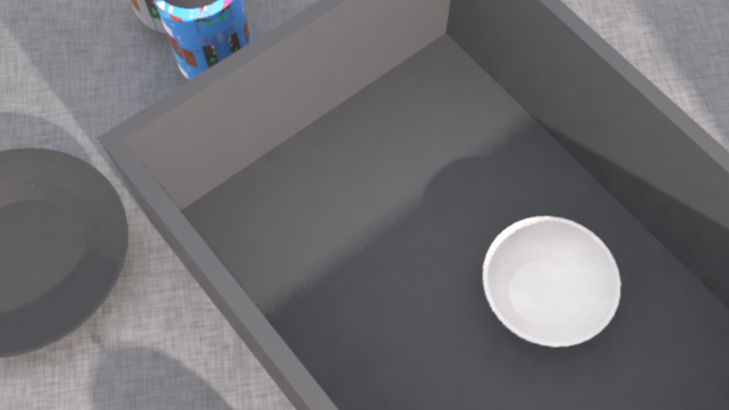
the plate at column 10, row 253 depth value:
58.0 cm.
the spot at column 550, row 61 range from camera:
56.5 cm.
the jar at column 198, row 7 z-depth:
53.9 cm.
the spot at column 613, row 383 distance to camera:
53.7 cm.
